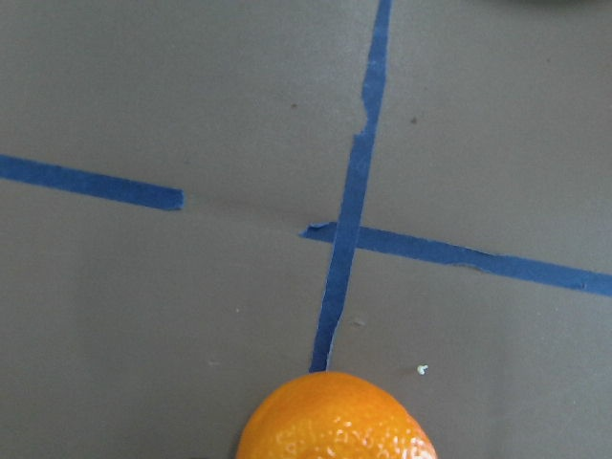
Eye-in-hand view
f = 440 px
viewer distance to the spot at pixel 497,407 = 20 centimetres
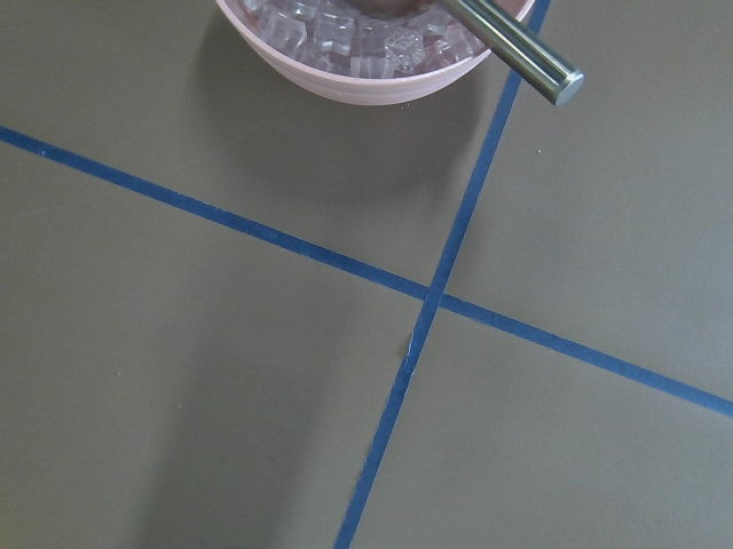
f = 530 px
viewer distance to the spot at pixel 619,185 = 38 centimetres
